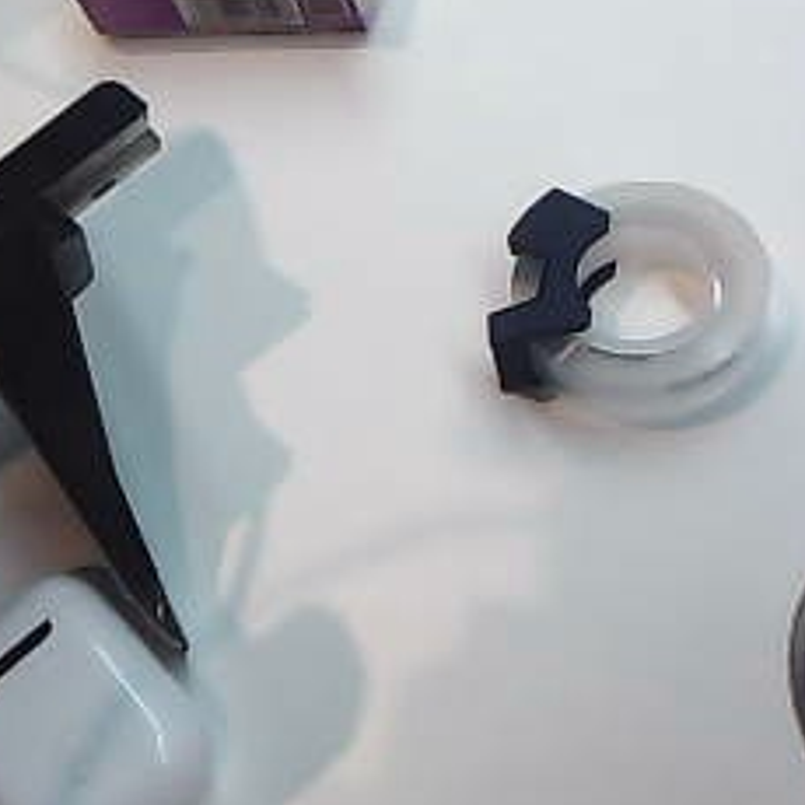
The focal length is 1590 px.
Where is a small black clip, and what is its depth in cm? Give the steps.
Pixel: (558, 229)
Opposite edges: (499, 379), (587, 204)
Apparent span = √((587 - 499)² + (379 - 204)²) = 196 px
Real span ≈ 4.0 cm
Depth = focal length × real span / apparent span = 1590 × 4.0 / 196 = 32.4 cm
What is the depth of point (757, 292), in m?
0.306
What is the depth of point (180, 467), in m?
0.337
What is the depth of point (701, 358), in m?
0.302
